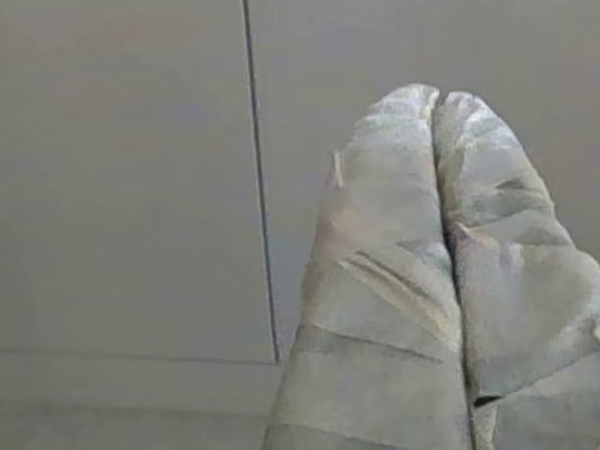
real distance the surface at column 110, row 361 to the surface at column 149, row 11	54.1 centimeters
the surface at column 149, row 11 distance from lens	85.5 centimeters
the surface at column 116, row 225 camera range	106.3 centimeters
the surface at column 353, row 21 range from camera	84.0 centimeters
